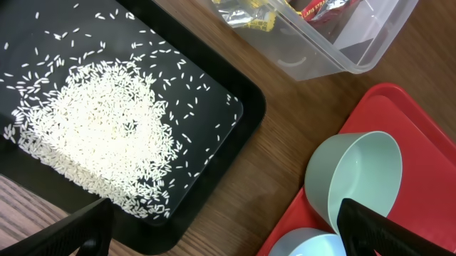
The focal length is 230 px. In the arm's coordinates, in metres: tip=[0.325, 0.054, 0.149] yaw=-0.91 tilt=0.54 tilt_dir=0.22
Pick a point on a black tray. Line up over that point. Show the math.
Black tray: at (254, 107)
Where the gripper would land: (190, 163)
Error right in the picture ≈ 0.063 m
Error up in the picture ≈ 0.061 m
Picture right, in the arm's axes = (cos(yaw), sin(yaw)) = (cos(-0.91), sin(-0.91)) = (0.614, -0.790)
Picture up, in the arm's axes = (-sin(yaw), cos(yaw)) = (0.790, 0.614)
Move = error right × picture right + error up × picture up = 0.063 × (0.614, -0.790) + 0.061 × (0.790, 0.614) = (0.087, -0.012) m
Goal = tip + move = (0.325, 0.054) + (0.087, -0.012) = (0.412, 0.042) m
Length of the move = √(0.087² + (-0.012)²) = 0.088 m
Lined up already (within 0.02 m)? 0.088 ≥ 0.02, so no
